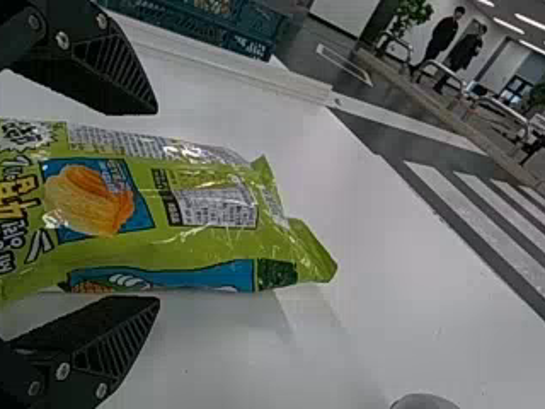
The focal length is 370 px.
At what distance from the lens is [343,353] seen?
275 mm

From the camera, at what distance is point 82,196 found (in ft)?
0.69

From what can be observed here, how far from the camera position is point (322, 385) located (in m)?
0.25

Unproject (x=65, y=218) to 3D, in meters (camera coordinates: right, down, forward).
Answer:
(-0.107, 0.008, 0.195)

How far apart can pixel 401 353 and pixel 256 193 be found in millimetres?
178

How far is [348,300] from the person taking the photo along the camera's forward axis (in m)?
0.32

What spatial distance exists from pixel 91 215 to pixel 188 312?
0.09 metres

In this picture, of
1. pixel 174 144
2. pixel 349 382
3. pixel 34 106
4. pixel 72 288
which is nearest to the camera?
pixel 72 288

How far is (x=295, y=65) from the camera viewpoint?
4.49m

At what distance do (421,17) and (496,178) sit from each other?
15.854ft

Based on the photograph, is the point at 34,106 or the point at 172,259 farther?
the point at 34,106

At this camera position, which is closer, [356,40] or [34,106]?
[34,106]

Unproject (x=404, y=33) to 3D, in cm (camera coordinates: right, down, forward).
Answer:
(312.4, -405.2, 855.7)

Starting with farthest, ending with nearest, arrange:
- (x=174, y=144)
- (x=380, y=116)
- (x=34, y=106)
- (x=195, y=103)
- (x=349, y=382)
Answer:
(x=380, y=116)
(x=195, y=103)
(x=34, y=106)
(x=174, y=144)
(x=349, y=382)

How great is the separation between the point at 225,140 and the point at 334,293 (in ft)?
0.78

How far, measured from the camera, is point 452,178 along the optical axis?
3.75 metres

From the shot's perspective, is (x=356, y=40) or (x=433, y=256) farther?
(x=356, y=40)

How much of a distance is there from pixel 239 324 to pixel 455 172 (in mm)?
4281

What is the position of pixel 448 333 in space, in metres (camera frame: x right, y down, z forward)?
(0.171, 0.125, 0.350)

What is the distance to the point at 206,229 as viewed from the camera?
0.23 meters

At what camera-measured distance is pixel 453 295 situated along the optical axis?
40.9 cm

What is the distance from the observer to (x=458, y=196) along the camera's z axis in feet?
11.01

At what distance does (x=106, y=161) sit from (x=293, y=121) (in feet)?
1.39
